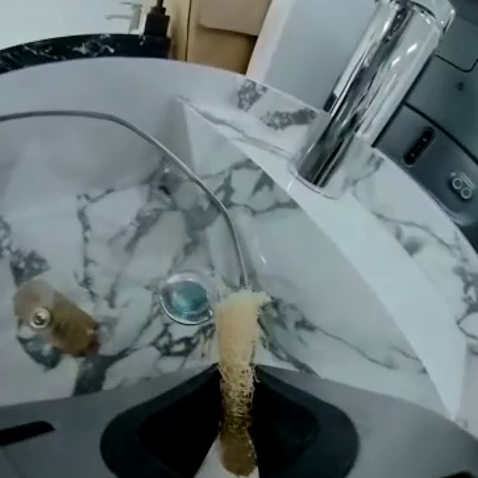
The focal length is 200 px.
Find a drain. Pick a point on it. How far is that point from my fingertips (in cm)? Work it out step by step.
Where the fingertips would meet: pixel (221, 360), depth ~ 10.7 cm
Drain: pixel (186, 295), depth ~ 20.0 cm
Forward = object depth - fingertip depth = 20.0 - 10.7 = 9.3 cm
Right of the fingertips ~ -4.1 cm
Down from the fingertips ~ -2.4 cm
Total distance = sqrt(forward**2 + right**2 + down**2) = sqrt(9.3**2 + (-4.1)**2 + (-2.4)**2) = 10.4 cm
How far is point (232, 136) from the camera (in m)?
0.148
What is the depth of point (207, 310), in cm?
19.7
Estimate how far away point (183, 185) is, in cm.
23.4
